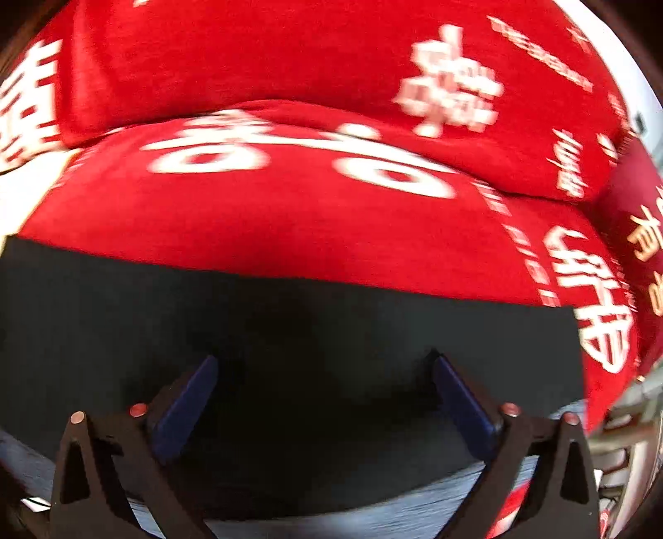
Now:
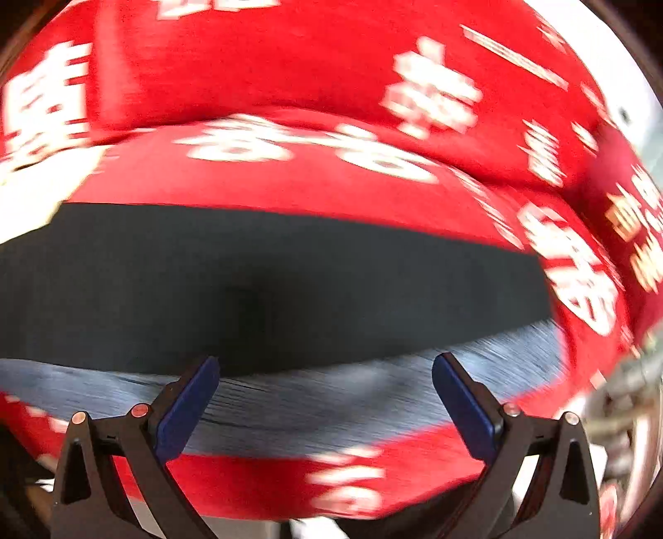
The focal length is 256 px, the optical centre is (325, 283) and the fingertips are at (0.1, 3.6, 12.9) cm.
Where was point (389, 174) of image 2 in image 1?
[398, 190]
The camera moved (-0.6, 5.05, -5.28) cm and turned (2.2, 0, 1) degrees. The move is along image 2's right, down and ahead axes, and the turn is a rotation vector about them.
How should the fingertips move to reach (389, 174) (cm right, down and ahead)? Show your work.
Same point in image 1: (398, 190)
Lens distortion: too large to triangulate
Estimated depth ≈ 29.2 cm
Right of the camera ≈ 8.0 cm
Down from the camera ≈ -13.6 cm
Offset = (right, down, depth) - fingertips = (8.0, -13.6, 29.2) - (0.1, 3.6, 12.9) = (7.9, -17.2, 16.3) cm
Between the fingers? no
